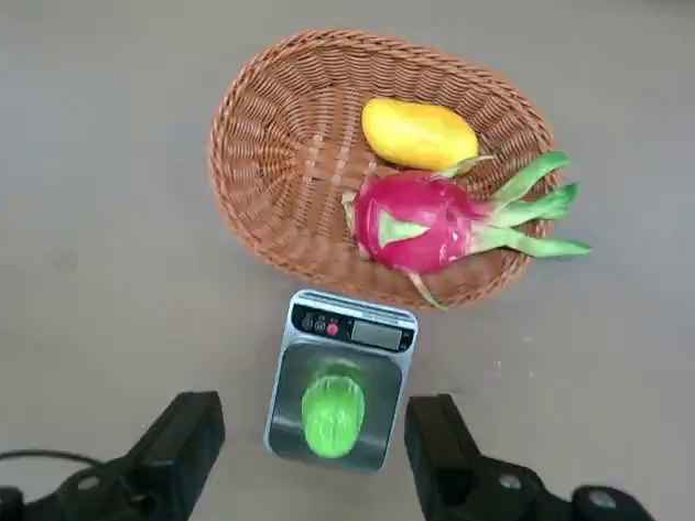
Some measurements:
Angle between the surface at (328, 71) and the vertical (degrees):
24
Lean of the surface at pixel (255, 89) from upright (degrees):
21
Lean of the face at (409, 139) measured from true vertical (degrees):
74
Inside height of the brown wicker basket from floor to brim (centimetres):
6
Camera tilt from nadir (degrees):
7
